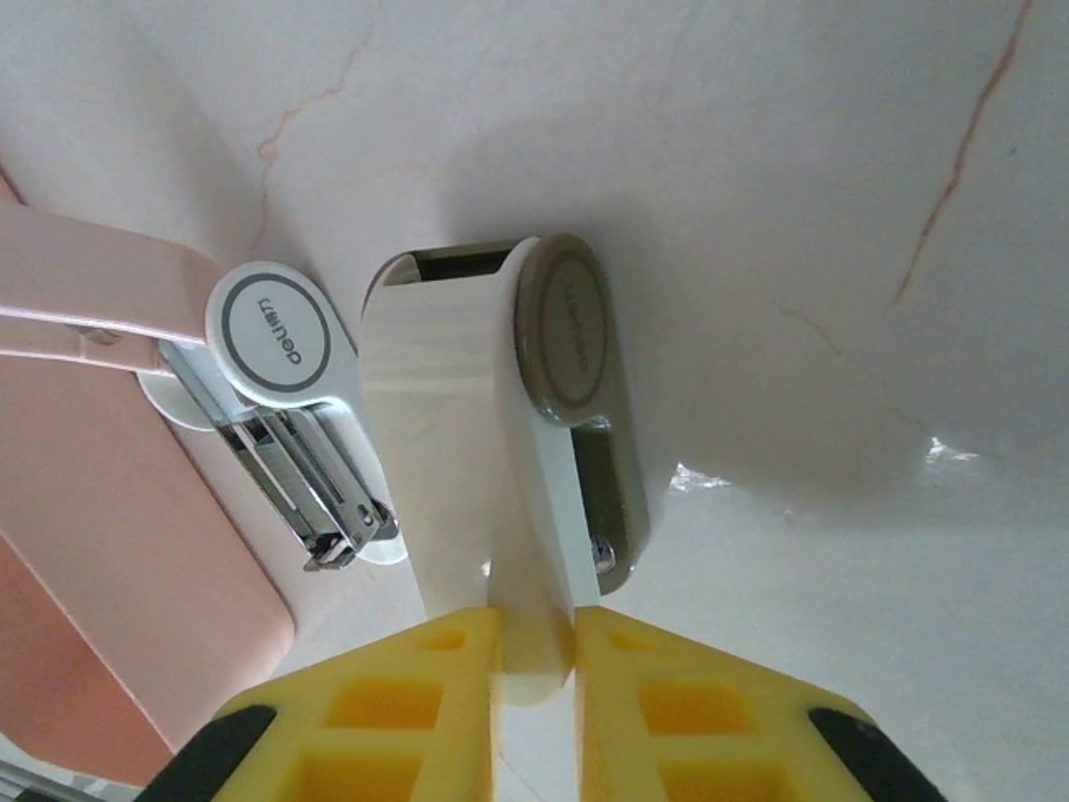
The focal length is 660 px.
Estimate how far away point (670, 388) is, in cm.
10.0
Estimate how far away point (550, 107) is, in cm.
8.9
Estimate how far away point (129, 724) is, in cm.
23.5
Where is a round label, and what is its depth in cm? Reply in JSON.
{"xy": [276, 335], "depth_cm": 11.2}
